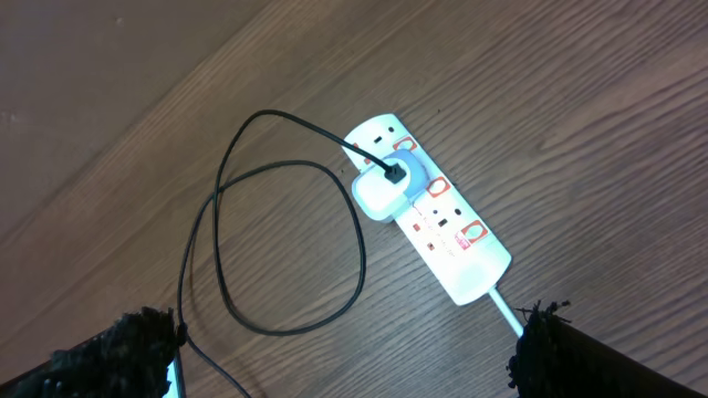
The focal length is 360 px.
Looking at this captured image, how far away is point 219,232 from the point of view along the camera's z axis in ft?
1.48

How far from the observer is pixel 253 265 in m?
0.42

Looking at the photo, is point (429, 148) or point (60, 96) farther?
point (60, 96)

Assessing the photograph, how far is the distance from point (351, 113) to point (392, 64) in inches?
2.87

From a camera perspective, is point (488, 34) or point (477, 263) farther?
point (488, 34)

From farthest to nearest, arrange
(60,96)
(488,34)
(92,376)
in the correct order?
(60,96), (488,34), (92,376)

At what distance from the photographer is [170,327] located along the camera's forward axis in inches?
3.71

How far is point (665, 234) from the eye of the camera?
0.30 m

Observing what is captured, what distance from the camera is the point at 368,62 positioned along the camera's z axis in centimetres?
42.5

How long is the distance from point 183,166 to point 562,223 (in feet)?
1.51

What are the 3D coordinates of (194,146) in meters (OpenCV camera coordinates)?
(-0.215, -0.070, 0.492)

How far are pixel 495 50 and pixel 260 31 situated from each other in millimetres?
308

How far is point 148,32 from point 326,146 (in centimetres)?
27.2

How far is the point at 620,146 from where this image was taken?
320 mm

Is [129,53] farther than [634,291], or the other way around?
[129,53]

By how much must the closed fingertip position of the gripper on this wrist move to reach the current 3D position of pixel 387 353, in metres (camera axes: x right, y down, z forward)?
(0.037, 0.120, 0.260)

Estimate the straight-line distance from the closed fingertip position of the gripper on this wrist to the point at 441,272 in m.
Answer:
0.25

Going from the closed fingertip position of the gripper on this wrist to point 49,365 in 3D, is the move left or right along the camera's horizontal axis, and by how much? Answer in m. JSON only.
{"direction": "left", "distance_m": 0.052}

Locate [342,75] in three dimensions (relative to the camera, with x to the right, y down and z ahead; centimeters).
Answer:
(-1.0, -14.7, 43.4)

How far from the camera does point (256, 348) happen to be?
403 mm

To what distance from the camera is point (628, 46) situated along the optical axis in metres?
0.33

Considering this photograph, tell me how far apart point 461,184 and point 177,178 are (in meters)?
0.37

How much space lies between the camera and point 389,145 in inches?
14.51

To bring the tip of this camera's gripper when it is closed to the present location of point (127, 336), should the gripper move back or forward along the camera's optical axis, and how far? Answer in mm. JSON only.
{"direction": "back", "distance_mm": 20}

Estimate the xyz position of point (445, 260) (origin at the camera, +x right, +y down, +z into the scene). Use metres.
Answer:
(0.087, 0.058, 0.330)

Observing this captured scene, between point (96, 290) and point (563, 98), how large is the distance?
2.057 feet

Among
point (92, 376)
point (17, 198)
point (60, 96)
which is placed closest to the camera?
point (92, 376)
